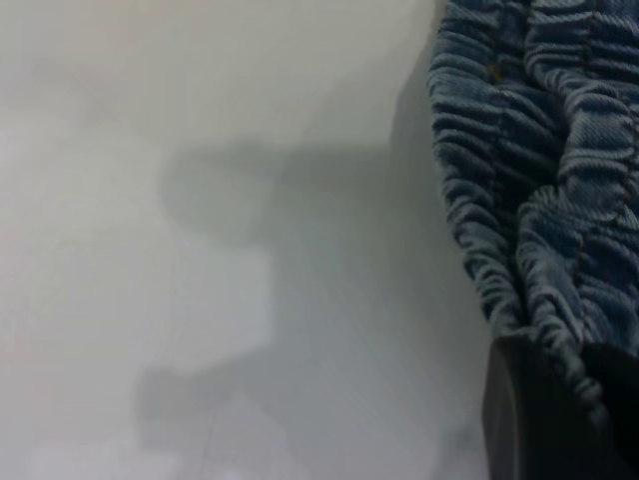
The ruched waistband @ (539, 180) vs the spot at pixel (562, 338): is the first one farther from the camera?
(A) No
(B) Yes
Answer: (B) Yes
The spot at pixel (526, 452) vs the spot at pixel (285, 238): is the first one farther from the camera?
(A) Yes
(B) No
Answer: (B) No
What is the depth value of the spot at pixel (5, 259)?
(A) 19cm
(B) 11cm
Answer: (A) 19cm
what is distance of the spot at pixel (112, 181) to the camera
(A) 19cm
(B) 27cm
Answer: (A) 19cm
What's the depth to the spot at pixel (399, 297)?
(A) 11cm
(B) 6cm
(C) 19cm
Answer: (C) 19cm
